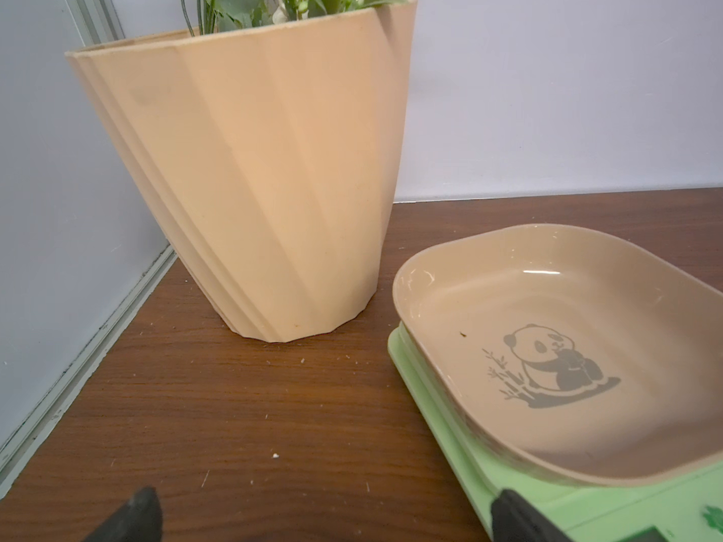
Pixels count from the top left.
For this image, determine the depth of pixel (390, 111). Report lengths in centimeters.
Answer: Around 19.2 centimeters
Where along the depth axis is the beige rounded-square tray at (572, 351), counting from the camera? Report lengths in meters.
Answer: Around 0.198 meters
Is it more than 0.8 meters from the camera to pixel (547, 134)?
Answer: Nope
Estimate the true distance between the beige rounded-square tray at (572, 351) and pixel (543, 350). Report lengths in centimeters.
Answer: Around 1.5 centimeters
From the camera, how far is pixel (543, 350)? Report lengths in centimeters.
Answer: Around 19.9 centimeters
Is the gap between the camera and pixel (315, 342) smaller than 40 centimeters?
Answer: Yep
